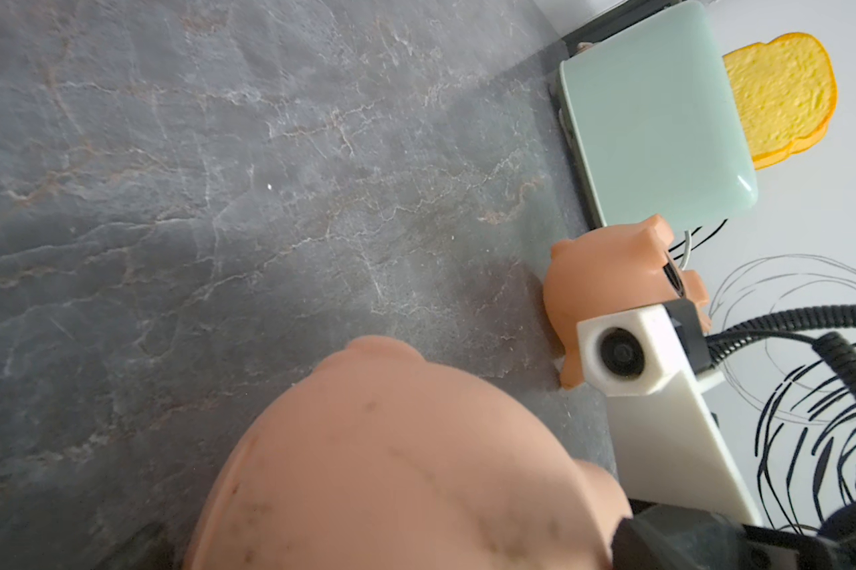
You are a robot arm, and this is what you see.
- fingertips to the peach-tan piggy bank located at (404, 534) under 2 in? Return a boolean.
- true
